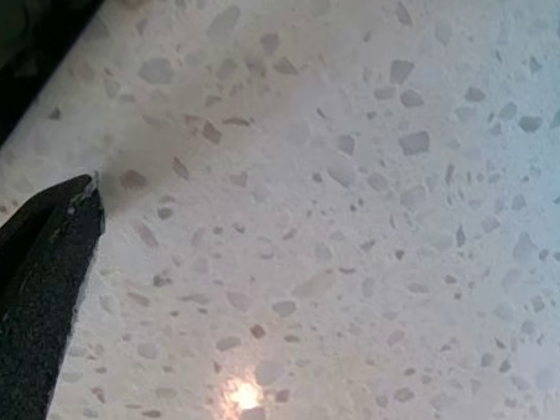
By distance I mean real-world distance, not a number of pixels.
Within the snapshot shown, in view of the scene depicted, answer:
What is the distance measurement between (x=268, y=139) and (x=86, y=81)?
0.087ft

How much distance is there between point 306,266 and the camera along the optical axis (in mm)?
129

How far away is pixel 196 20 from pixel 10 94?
27mm

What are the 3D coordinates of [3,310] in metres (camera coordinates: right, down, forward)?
(-0.030, 0.011, 0.087)

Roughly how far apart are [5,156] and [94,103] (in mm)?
15

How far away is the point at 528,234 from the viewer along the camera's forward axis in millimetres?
130

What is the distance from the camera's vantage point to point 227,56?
111 millimetres

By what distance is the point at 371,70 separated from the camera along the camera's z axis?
4.49 inches

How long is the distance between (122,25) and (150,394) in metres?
0.063

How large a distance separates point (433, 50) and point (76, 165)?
53mm

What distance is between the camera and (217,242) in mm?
125

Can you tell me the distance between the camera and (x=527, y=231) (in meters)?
0.130

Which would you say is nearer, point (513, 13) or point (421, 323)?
point (513, 13)

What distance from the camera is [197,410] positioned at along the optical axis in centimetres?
14.0

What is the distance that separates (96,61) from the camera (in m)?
0.110

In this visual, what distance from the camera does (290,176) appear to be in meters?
0.121

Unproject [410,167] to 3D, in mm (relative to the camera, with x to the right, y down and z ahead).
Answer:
(20, -7, 122)

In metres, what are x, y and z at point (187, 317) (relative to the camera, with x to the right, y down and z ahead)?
(-0.015, 0.017, 0.131)

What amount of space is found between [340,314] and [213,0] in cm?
5.5
